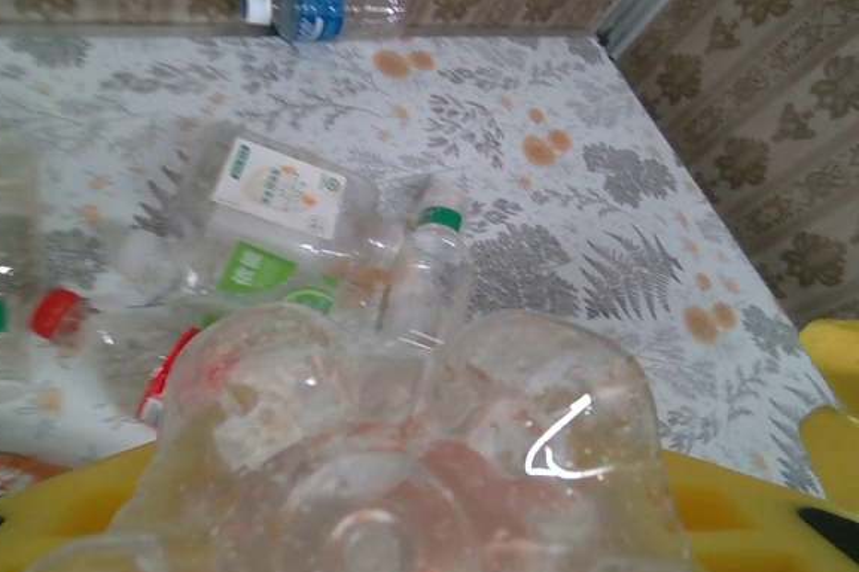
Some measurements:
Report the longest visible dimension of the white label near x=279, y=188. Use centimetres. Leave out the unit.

8.7

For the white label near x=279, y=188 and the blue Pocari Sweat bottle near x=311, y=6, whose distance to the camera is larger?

blue Pocari Sweat bottle

